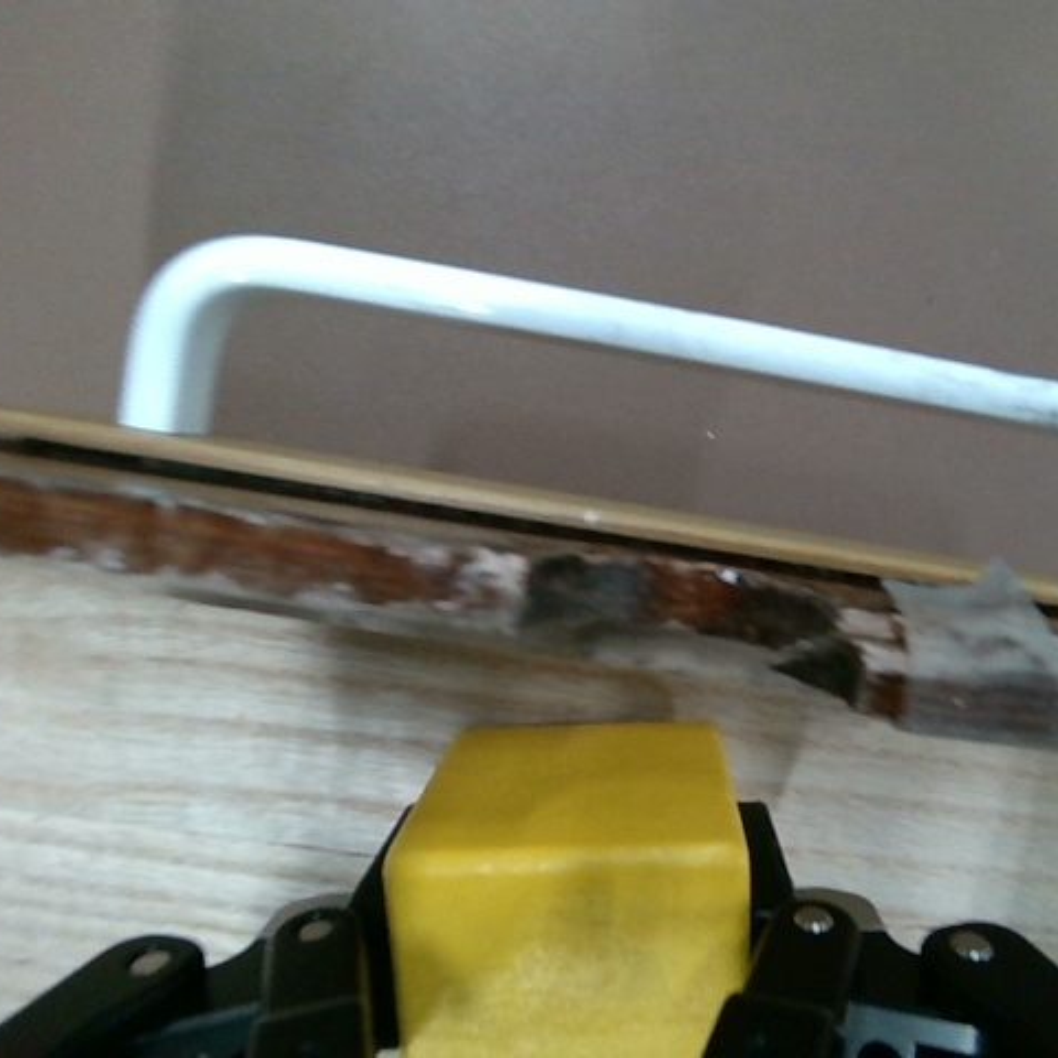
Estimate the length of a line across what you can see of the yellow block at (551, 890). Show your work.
True size ≈ 4.7 cm
Opposite edges: (386, 890), (748, 890)
Apparent size = 748 - 386 = 362 px
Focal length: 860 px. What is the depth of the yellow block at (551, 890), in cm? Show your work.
Distance = focal length * true size / apparent size = 860 * 4.7 / 362 = 11.2 cm
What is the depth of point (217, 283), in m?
0.12
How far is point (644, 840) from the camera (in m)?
0.11
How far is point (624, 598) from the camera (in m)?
0.10
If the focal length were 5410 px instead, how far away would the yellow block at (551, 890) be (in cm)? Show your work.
Distance = focal length * true size / apparent size = 5410 * 4.7 / 362 = 70.2 cm
